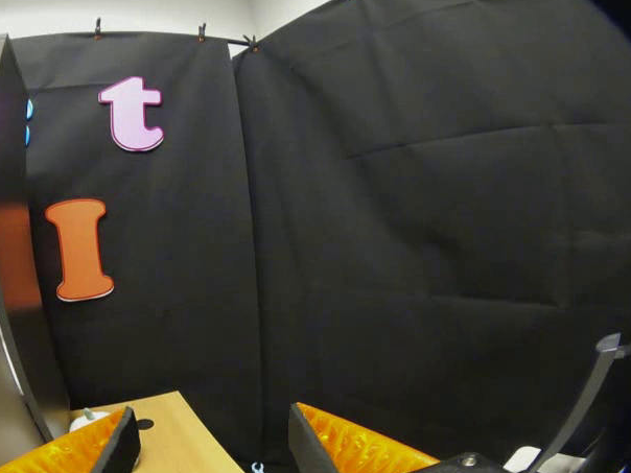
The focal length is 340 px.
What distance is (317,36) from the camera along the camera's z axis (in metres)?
0.758

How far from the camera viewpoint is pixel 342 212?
0.778 m

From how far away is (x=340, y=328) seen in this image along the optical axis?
31.00 inches

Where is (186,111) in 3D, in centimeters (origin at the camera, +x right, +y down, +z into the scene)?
(-35.6, -43.6, 88.3)

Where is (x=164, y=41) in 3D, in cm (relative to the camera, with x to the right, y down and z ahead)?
(-42.5, -75.6, 85.1)

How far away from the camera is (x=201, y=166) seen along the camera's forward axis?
2.977 ft

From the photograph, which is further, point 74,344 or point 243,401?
point 243,401

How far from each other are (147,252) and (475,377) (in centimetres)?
84.6

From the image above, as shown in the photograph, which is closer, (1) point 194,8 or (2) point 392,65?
(2) point 392,65

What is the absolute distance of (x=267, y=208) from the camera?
0.971m

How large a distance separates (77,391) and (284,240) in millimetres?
759

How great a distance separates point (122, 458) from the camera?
88mm

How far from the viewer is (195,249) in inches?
34.95

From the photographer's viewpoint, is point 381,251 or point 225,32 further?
point 225,32

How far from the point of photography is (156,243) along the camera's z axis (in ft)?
2.674

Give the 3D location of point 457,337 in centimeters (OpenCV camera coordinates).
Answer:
(28.6, 20.3, 57.5)

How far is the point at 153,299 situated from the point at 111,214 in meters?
0.284

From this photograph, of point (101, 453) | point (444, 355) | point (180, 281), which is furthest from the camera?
point (180, 281)

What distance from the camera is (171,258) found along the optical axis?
0.840 meters

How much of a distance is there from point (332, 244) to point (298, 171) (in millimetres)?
240

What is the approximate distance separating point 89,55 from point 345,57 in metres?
0.711

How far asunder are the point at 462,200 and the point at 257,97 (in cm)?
71.4

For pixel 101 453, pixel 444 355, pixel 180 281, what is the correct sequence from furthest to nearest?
pixel 180 281 > pixel 444 355 > pixel 101 453
